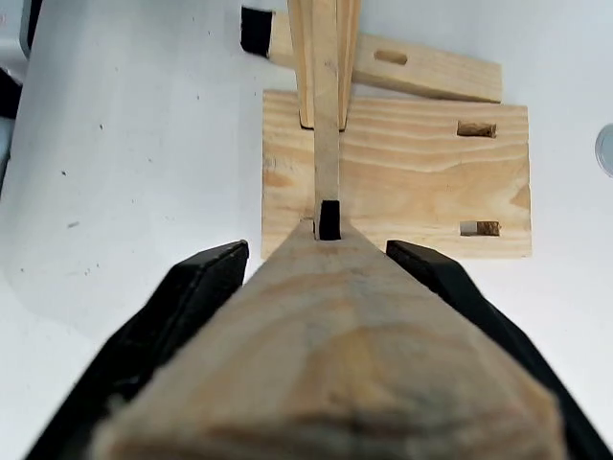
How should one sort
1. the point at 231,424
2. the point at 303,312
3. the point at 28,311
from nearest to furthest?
the point at 231,424
the point at 303,312
the point at 28,311

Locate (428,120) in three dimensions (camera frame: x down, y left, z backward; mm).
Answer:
(-74, -73, -185)

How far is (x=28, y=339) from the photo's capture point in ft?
0.775

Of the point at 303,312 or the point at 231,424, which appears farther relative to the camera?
the point at 303,312

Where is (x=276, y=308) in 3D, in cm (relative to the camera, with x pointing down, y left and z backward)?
(1.5, 0.8, -6.1)

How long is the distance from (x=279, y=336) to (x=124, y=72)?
29.9 centimetres

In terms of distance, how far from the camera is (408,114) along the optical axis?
184mm

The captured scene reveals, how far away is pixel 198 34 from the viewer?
25.3cm

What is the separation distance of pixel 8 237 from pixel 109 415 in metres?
0.297

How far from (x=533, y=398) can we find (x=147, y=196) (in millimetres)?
272

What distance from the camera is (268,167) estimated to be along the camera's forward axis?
0.174 m

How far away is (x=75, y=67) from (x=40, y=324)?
22.0cm

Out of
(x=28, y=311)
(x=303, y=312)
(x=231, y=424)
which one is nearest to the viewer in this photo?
(x=231, y=424)

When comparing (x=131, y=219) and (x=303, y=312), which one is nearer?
(x=303, y=312)

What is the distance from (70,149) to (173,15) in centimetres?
14.6

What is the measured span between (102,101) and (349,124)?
0.219 metres

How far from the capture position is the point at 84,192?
9.60 inches

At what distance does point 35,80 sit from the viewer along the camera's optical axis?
0.248m

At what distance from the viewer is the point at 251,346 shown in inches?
2.02

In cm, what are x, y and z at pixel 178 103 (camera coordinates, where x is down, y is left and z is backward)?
(-11.5, 11.6, -25.0)

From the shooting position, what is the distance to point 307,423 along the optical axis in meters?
0.040

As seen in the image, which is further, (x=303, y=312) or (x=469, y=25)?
(x=469, y=25)

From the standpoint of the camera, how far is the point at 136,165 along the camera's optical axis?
0.246 meters
